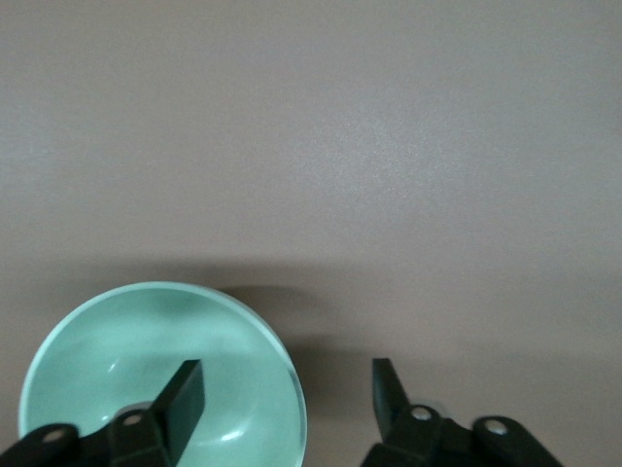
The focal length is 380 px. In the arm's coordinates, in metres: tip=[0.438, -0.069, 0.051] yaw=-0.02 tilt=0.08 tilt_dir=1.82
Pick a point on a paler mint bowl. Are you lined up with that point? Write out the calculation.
Paler mint bowl: pixel (111, 355)
Going straight down, the gripper lands at: (296, 333)
Error right in the picture ≈ -0.103 m
Error up in the picture ≈ -0.008 m
Picture right, in the arm's axes = (cos(yaw), sin(yaw)) = (cos(-0.02), sin(-0.02)) = (1.000, -0.020)
Picture up, in the arm's axes = (-sin(yaw), cos(yaw)) = (0.020, 1.000)
Move = error right × picture right + error up × picture up = -0.103 × (1.000, -0.020) + (-0.008) × (0.020, 1.000) = (-0.103, -0.006) m
New position = tip + move = (0.438, -0.069) + (-0.103, -0.006) = (0.335, -0.075) m
Length of the move = √((-0.103)² + (-0.006)²) = 0.103 m
Lined up (within 0.02 m)? 0.103 ≥ 0.02, so no
